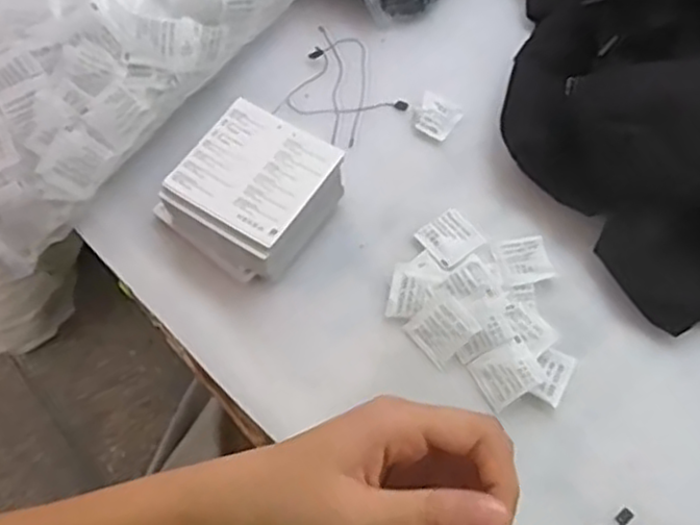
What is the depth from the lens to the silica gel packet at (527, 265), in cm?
55.7
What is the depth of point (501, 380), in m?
0.507
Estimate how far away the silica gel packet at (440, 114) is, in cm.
62.4
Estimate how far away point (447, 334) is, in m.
0.529
